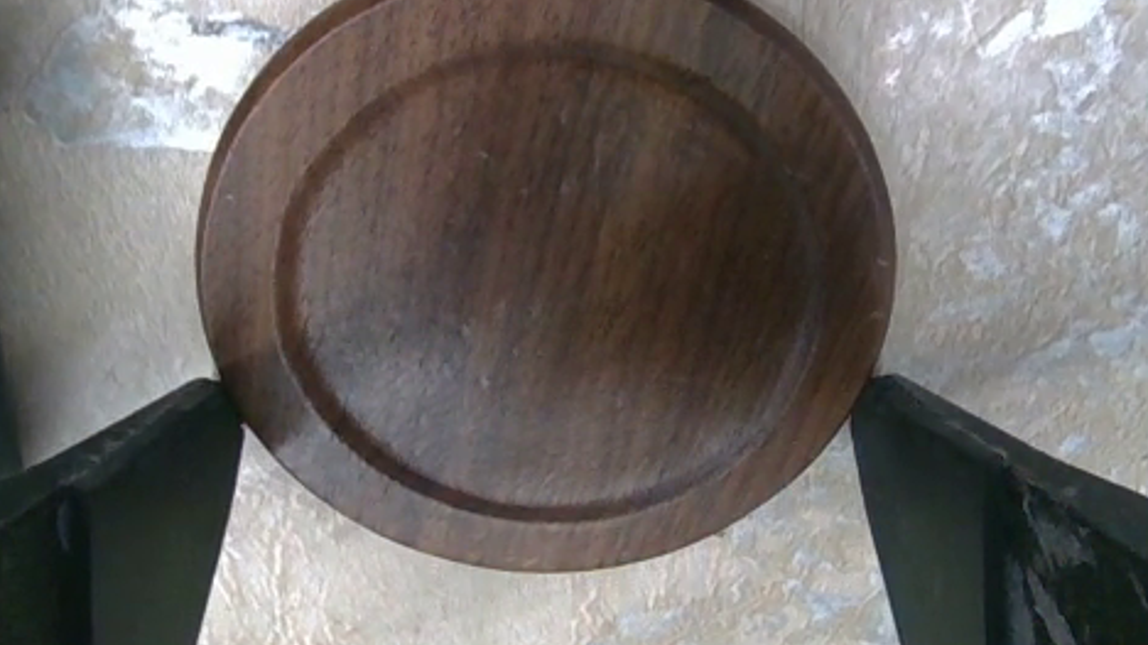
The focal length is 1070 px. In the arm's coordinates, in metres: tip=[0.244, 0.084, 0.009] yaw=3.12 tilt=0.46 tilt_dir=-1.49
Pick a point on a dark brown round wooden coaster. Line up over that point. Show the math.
Dark brown round wooden coaster: pixel (548, 219)
Where the gripper would land: (545, 395)
Gap right in the image ≈ 0.001 m
Gap up in the image ≈ 0.029 m
Image right, in the arm's axes = (cos(yaw), sin(yaw)) = (cos(3.12), sin(3.12)) = (-1.000, 0.022)
Image up, in the arm's axes = (-sin(yaw), cos(yaw)) = (-0.022, -1.000)
Move = gap right × image right + gap up × image up = 0.001 × (-1.000, 0.022) + 0.029 × (-0.022, -1.000) = (-0.002, -0.029) m
New position = tip + move = (0.244, 0.084) + (-0.002, -0.029) = (0.242, 0.055) m
Length of the move = √((-0.002)² + (-0.029)²) = 0.029 m
Lined up before the move (within 0.02 m)? 0.029 ≥ 0.02, so no
